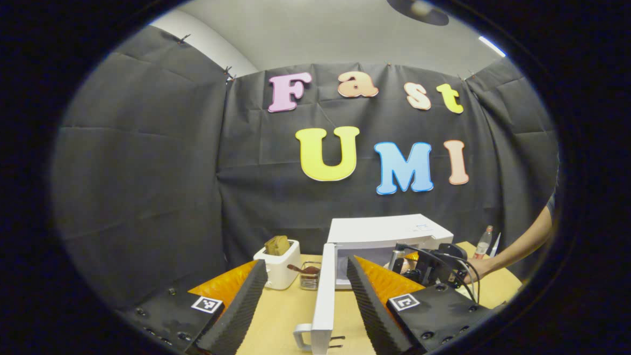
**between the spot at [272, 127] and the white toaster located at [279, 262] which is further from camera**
The spot at [272, 127] is the more distant one.

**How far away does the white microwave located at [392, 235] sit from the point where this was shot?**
I'd estimate 49.4 cm.

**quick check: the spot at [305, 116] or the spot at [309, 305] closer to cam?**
The spot at [309, 305] is closest.

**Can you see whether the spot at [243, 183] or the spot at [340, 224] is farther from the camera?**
The spot at [243, 183] is further away.

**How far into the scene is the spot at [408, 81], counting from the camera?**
The spot at [408, 81] sits about 88.1 cm away.

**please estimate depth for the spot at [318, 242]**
Close to 88.8 cm.

